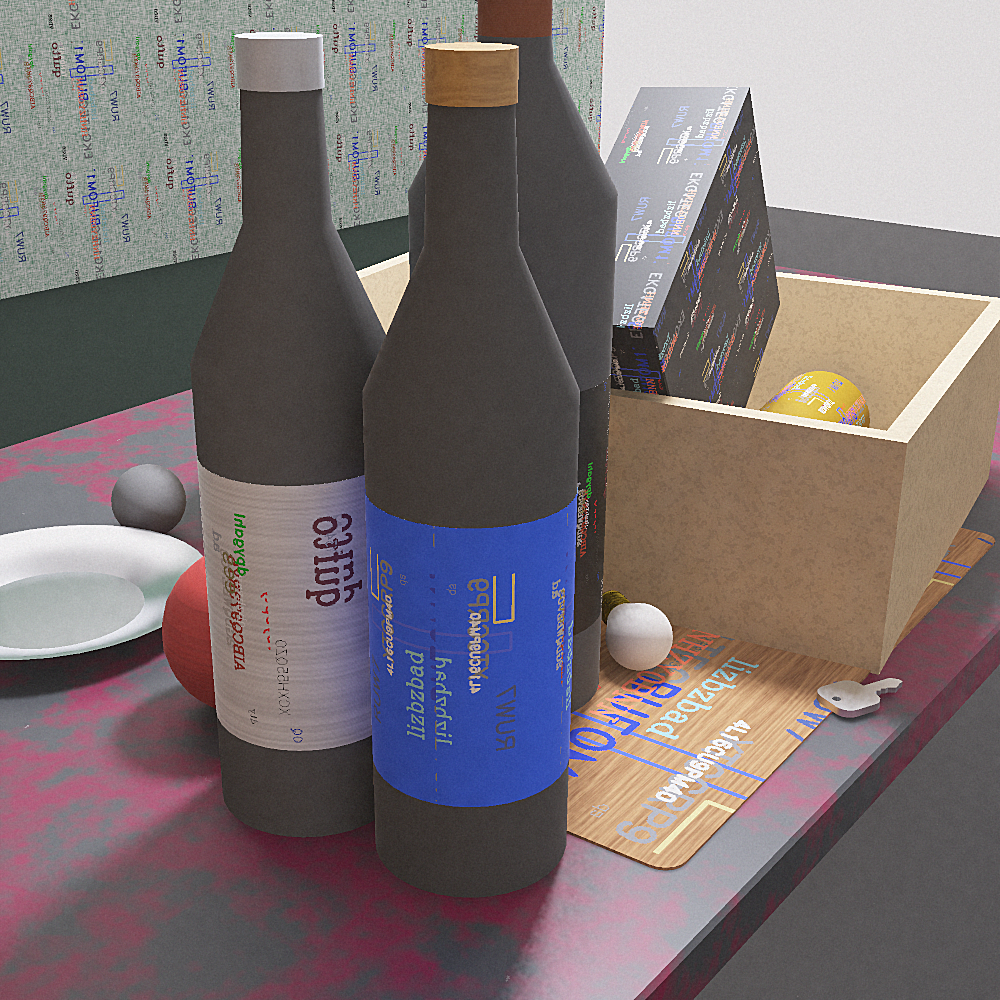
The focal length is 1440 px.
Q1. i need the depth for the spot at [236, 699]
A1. 55.8 centimeters

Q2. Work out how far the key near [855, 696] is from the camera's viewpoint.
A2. 67.1 centimeters

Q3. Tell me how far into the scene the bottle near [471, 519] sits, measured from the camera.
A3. 48.0 centimeters

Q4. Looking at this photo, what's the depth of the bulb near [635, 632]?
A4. 68.2 centimeters

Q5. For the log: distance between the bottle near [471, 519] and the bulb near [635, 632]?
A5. 22.3 centimeters

